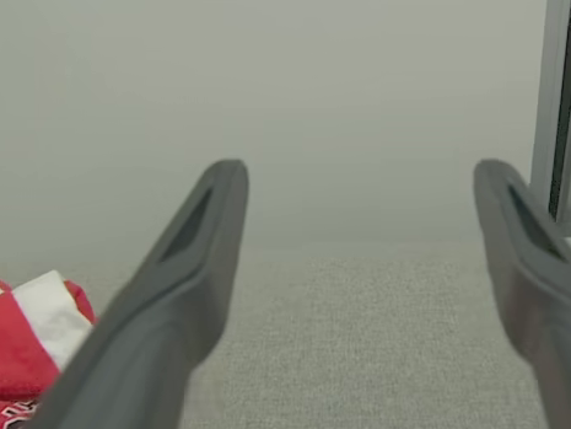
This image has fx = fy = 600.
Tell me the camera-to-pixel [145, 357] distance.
7.6 centimetres.
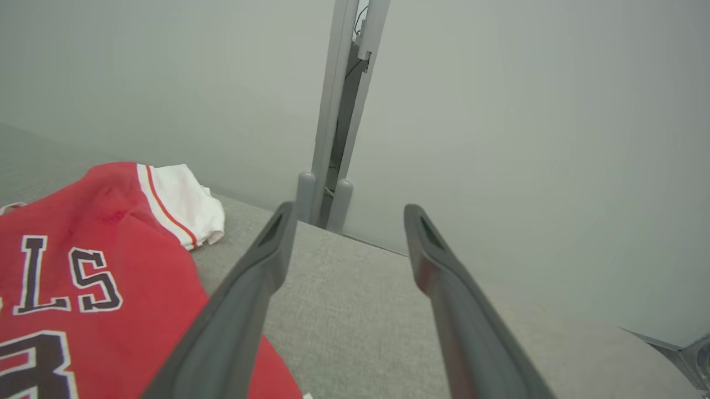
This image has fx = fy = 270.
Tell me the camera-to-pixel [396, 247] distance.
67.6 centimetres.
